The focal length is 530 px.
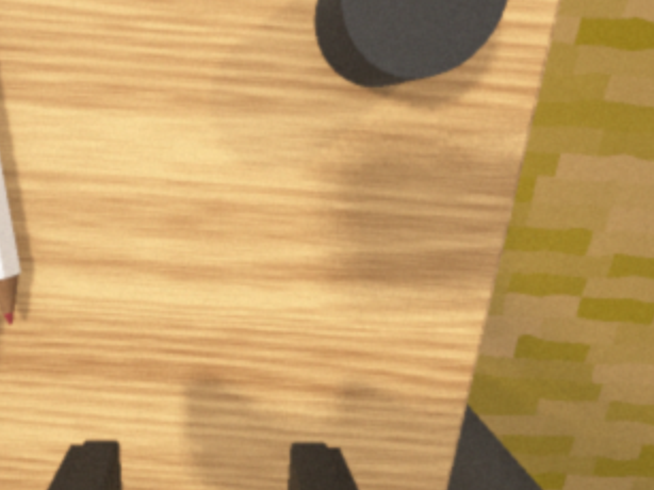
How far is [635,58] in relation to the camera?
38.59 inches

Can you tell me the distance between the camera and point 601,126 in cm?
99.5

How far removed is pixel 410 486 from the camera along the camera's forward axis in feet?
0.569

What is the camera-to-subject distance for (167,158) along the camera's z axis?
0.447ft

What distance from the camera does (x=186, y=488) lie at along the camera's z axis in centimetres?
15.8

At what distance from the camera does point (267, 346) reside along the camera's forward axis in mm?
153
